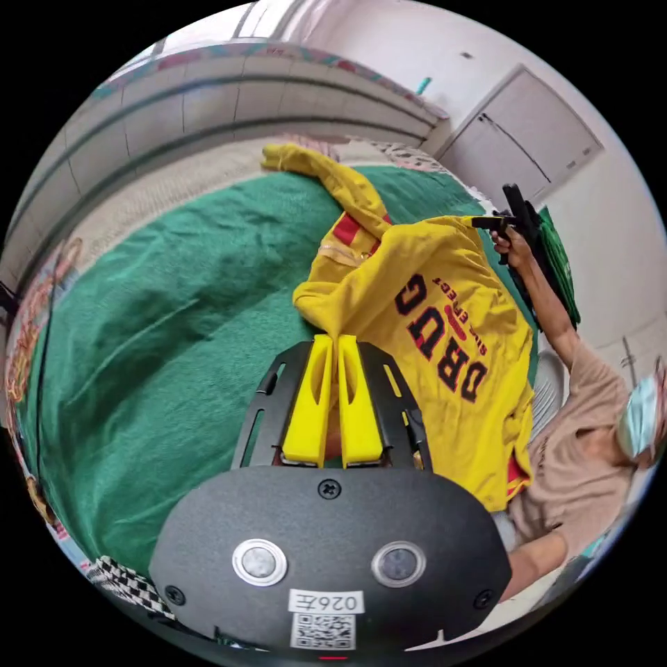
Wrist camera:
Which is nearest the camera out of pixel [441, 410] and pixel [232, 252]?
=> pixel [232, 252]
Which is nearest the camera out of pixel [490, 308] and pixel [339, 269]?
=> pixel [339, 269]
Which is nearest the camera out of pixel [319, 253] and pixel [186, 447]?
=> pixel [186, 447]
